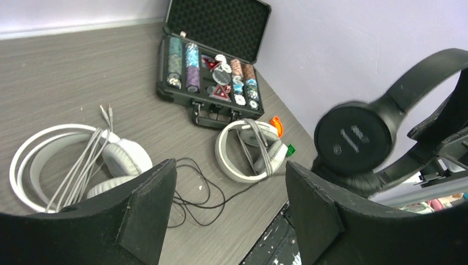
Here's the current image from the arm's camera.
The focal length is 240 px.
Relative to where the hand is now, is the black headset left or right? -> right
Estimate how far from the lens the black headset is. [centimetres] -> 21.0 cm
